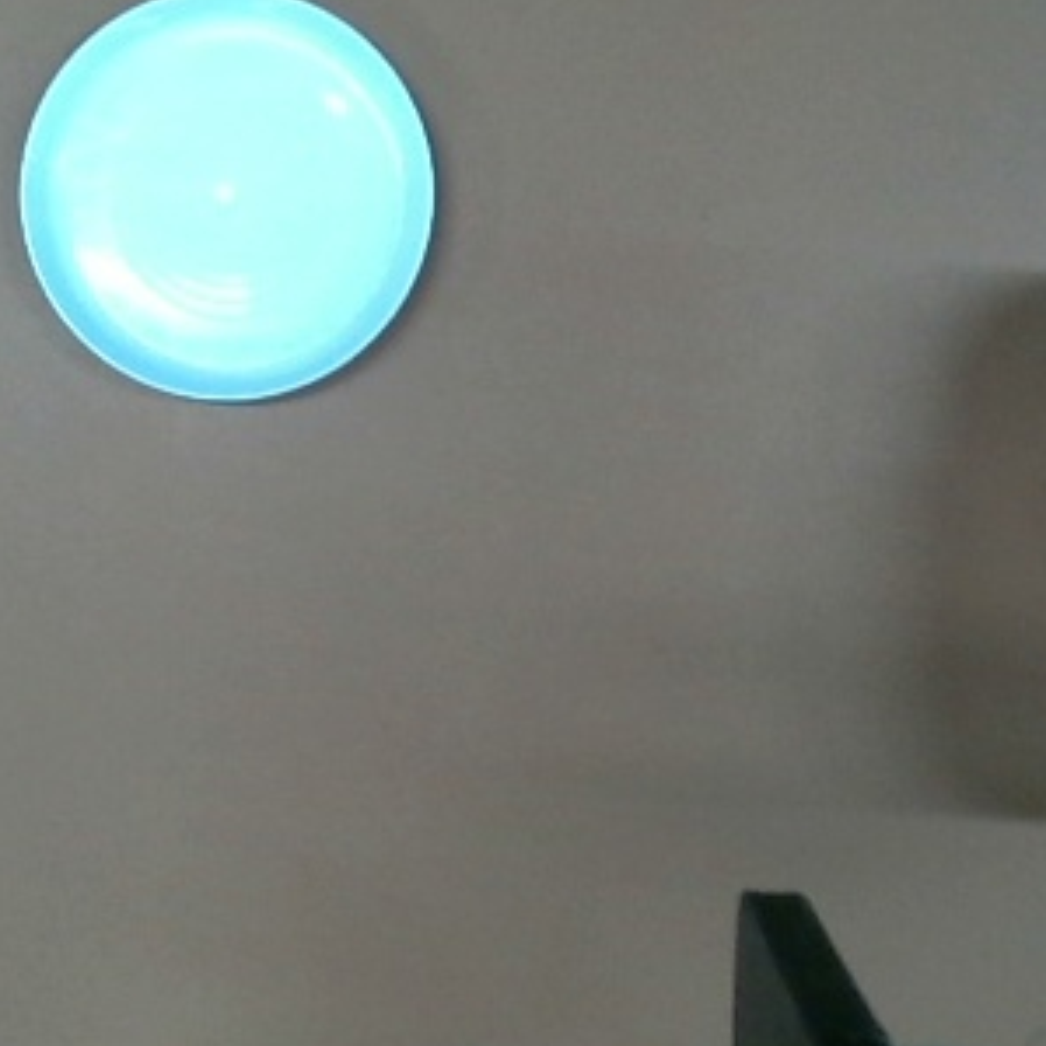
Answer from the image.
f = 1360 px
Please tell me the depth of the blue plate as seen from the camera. 62 centimetres.
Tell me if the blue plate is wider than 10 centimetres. Yes.
